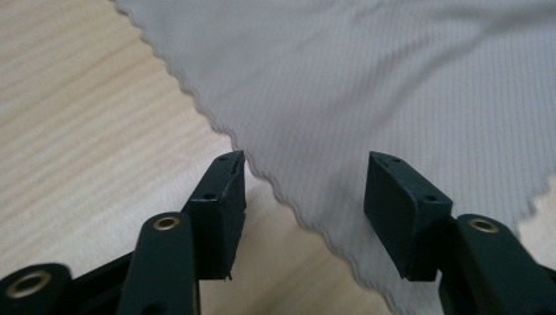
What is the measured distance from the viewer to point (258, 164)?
119 millimetres

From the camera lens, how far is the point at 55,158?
0.396ft

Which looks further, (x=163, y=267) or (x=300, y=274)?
(x=300, y=274)

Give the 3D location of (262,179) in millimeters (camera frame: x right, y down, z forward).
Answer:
(-6, 9, 116)

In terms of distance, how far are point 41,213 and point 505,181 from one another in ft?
0.611

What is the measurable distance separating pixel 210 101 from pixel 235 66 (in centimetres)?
2.3

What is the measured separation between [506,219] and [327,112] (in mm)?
82

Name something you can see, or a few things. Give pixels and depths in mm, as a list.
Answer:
- cloth (367, 79): 136 mm

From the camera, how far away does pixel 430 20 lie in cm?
15.2

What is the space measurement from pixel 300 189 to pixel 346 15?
0.338ft

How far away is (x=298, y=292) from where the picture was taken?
9.9 centimetres

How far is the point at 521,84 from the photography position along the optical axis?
0.443ft

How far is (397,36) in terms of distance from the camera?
0.147 m

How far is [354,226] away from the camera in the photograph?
10.8 cm

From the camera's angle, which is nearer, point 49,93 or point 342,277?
point 342,277

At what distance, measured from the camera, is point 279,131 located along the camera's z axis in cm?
12.5

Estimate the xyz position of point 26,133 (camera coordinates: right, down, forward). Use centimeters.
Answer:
(-11.2, -1.1, 12.6)

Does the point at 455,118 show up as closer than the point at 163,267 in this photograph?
No
